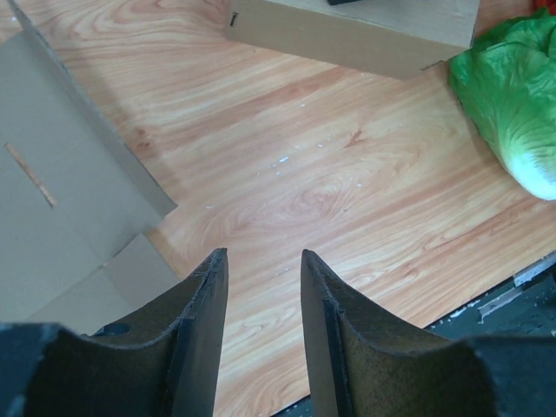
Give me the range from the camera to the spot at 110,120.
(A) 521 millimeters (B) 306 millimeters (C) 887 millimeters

(B) 306 millimeters

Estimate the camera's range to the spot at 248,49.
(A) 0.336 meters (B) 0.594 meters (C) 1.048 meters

(A) 0.336 meters

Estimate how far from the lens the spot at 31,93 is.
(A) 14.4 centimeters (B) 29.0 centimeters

(B) 29.0 centimeters

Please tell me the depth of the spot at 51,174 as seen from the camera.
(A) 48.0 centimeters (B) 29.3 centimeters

(B) 29.3 centimeters

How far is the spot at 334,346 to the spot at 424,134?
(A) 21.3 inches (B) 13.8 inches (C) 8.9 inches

(B) 13.8 inches

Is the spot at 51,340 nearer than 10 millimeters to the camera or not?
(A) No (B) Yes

(A) No

